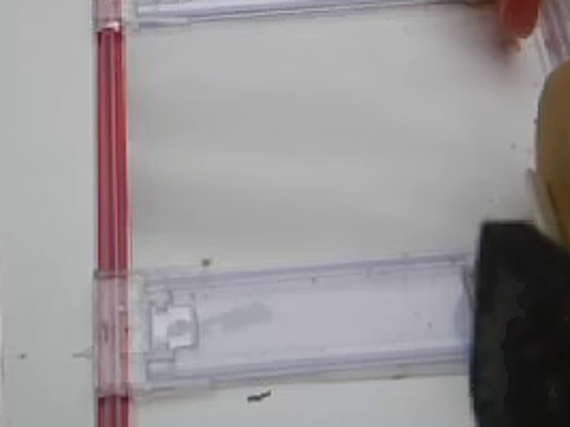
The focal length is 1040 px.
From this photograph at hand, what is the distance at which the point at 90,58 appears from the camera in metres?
0.384

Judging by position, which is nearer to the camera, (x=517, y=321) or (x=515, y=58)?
(x=517, y=321)

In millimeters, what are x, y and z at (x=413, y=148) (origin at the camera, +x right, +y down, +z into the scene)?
(45, -23, 370)

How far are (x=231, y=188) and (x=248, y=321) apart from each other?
4.7cm

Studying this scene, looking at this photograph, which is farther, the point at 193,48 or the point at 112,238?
the point at 193,48

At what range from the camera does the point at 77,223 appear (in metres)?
0.357

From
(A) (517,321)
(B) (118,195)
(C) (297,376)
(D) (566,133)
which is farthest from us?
(B) (118,195)

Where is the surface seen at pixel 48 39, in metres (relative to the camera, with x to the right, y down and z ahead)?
(-0.090, -0.065, 0.387)

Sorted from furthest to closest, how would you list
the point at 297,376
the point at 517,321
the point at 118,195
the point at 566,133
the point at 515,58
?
the point at 515,58 → the point at 118,195 → the point at 297,376 → the point at 566,133 → the point at 517,321

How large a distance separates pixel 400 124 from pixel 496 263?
0.266 meters

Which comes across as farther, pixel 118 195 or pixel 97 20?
pixel 97 20

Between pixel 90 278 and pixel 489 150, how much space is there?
144 millimetres

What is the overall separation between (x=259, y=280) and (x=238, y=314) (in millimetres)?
13

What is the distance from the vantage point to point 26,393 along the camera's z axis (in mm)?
333

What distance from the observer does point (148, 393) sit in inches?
13.14

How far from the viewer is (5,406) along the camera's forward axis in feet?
1.087

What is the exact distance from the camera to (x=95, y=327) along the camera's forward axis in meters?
0.342

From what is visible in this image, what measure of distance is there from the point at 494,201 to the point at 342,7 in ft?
0.309

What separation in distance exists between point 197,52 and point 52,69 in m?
0.055

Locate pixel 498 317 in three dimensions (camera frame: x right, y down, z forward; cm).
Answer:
(2.2, 1.0, 11.3)

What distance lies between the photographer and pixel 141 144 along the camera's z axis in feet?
1.213

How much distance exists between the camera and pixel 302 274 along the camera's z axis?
1.150 ft

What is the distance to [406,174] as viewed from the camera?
0.366 meters
